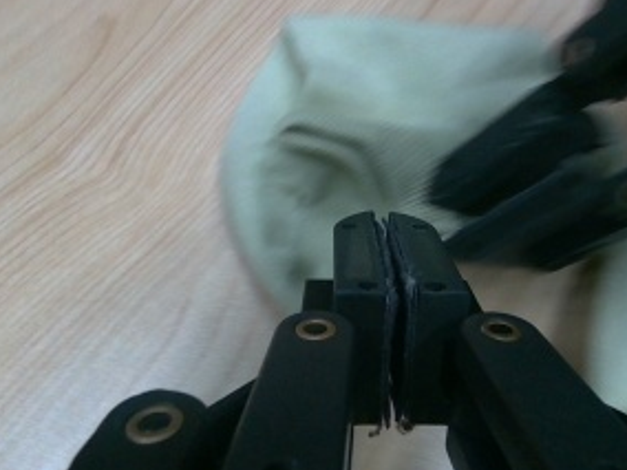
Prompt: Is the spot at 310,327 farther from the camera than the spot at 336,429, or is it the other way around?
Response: the spot at 310,327

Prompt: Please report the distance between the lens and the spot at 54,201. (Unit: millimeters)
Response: 146 millimetres

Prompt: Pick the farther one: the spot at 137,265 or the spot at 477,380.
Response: the spot at 137,265

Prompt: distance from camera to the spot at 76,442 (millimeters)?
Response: 115 millimetres

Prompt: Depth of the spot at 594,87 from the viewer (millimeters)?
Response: 100 millimetres

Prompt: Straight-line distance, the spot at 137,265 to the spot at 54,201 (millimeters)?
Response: 36 millimetres

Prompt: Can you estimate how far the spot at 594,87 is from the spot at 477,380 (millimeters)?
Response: 75 millimetres

